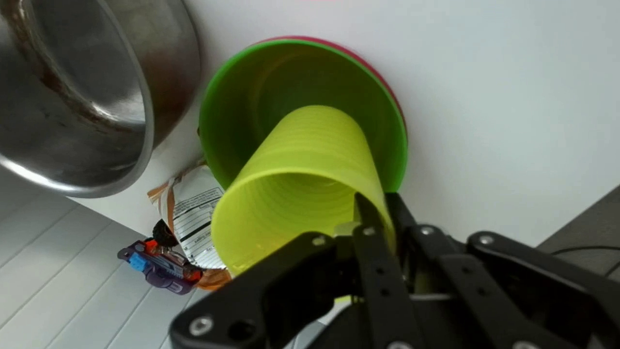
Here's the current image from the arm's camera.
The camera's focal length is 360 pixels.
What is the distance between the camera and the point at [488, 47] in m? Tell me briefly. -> Approximately 0.196 metres.
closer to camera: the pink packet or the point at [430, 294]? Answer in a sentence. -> I can't answer that: there isn't a pink packet in the photo.
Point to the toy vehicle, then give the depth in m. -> [162, 266], 0.319 metres
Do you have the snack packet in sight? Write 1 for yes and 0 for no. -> 1
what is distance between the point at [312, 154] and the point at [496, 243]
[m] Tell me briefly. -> Estimated: 0.074 metres.
